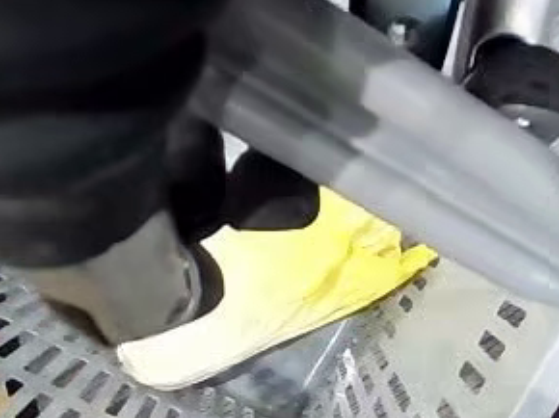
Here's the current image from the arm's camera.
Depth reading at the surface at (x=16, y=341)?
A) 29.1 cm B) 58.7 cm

A)

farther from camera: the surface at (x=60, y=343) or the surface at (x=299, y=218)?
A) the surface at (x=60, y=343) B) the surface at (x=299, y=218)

A)

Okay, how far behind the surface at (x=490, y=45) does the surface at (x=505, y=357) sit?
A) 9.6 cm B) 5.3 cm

A)

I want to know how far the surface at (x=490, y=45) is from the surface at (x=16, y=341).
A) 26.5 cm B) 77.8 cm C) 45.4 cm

A)

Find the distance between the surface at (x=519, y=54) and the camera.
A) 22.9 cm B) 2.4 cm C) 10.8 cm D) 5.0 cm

C)

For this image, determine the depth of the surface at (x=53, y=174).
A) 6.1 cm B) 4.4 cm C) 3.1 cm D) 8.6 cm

A)

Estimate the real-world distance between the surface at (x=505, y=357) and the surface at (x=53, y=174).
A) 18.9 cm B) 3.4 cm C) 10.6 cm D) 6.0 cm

A)

